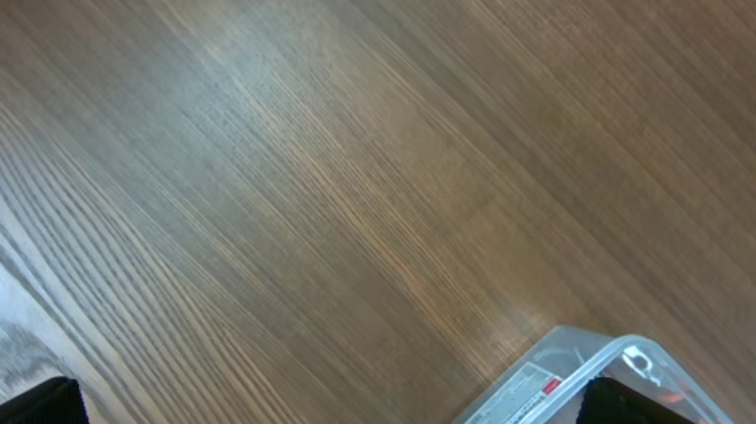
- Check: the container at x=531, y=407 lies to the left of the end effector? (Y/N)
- N
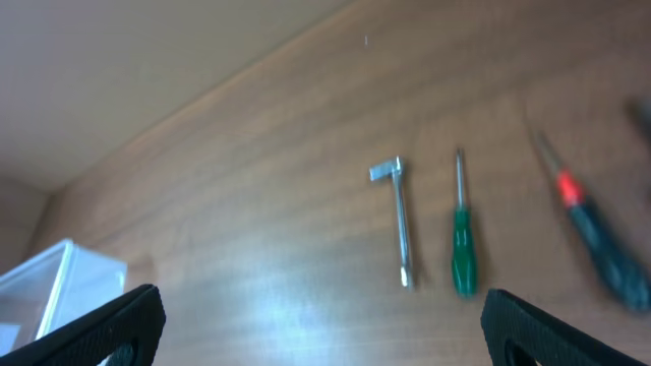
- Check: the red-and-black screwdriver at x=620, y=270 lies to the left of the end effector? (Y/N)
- N
